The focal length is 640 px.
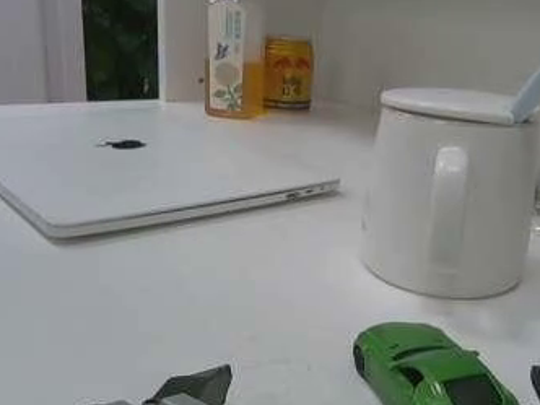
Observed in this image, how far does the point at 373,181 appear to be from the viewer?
33.5 cm

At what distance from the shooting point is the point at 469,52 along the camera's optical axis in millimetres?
709

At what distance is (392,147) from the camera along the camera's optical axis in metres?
0.316

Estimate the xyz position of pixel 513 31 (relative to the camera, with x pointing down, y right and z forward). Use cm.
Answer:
(-18.2, 25.8, 65.7)

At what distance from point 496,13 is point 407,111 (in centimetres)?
43.3

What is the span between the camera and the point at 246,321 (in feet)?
0.946

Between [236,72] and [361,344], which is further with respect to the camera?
[236,72]

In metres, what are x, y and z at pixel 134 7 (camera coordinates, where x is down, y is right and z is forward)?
(-0.762, -0.522, 2.616)

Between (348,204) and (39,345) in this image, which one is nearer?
(39,345)

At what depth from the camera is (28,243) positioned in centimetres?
36.7

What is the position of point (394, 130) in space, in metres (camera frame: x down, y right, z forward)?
(-0.035, 0.062, 0.314)

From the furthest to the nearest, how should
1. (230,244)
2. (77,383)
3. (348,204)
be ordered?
(348,204), (230,244), (77,383)

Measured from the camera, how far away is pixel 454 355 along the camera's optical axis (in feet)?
0.719

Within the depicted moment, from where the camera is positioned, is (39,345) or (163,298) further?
(163,298)

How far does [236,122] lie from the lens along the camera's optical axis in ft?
2.408

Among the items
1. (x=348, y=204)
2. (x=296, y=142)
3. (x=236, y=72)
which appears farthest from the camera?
(x=236, y=72)

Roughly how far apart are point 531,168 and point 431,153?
56 mm

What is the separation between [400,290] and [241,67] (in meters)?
0.455

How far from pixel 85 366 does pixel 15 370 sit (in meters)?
0.025

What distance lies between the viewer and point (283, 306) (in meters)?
0.303

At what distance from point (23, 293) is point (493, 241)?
0.226 meters

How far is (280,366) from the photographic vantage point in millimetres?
254

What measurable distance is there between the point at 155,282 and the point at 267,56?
1.634ft
